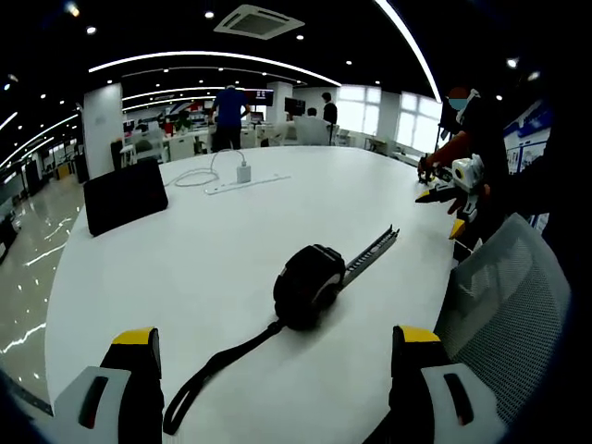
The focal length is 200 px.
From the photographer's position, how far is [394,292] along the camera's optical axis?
10.36 inches

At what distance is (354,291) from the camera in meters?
0.265

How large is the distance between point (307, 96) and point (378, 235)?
749.1 centimetres

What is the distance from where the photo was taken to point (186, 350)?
172 millimetres

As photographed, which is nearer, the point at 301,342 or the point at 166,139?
the point at 301,342

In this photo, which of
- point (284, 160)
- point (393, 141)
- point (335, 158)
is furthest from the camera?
point (393, 141)

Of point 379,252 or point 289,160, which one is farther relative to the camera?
point 289,160

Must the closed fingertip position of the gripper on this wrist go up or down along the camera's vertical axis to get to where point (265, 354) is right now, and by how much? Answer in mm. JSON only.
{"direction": "down", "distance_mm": 71}

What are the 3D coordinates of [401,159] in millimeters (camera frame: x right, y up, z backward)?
(1995, 1278, -2774)

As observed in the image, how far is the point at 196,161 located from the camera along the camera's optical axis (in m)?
0.867

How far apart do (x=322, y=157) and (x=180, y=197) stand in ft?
2.767

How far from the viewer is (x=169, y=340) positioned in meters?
0.176

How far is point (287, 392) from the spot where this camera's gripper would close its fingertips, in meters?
0.102

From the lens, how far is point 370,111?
15.654ft

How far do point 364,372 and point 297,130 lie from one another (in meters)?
1.683

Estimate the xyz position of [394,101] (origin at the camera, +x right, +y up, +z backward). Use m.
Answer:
(3.156, 3.845, -4.078)

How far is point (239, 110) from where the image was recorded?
2.604 meters

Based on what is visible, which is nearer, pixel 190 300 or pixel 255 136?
pixel 190 300

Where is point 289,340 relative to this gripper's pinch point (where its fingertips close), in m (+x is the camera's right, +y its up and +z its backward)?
(0.002, -0.062, -0.084)

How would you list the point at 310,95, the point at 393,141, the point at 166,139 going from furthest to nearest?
the point at 310,95 → the point at 393,141 → the point at 166,139

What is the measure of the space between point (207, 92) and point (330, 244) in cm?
719.4

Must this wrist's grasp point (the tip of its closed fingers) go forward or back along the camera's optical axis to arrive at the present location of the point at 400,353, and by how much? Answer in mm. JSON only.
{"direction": "back", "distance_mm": 47}

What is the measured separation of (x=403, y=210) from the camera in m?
0.535

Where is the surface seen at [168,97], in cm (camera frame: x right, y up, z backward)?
(-383.9, 449.6, -446.0)

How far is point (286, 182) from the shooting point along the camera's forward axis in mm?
628

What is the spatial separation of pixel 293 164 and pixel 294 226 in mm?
555

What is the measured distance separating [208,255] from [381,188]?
679 millimetres
